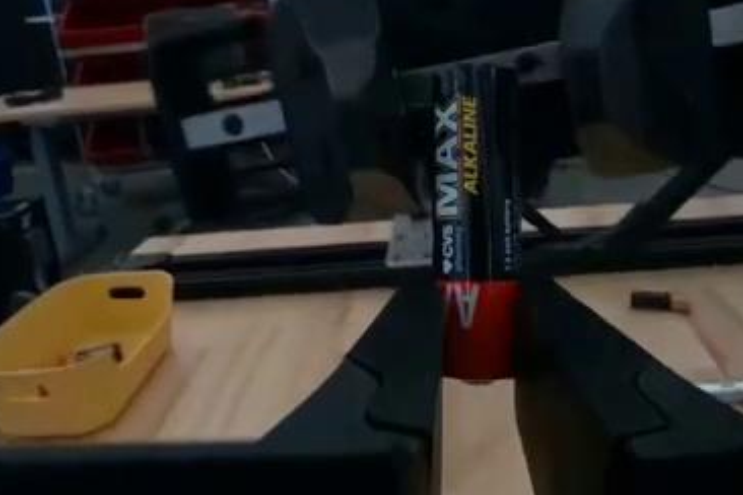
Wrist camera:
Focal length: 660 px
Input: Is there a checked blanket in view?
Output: No.
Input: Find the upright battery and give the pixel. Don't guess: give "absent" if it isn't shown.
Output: [474, 228]
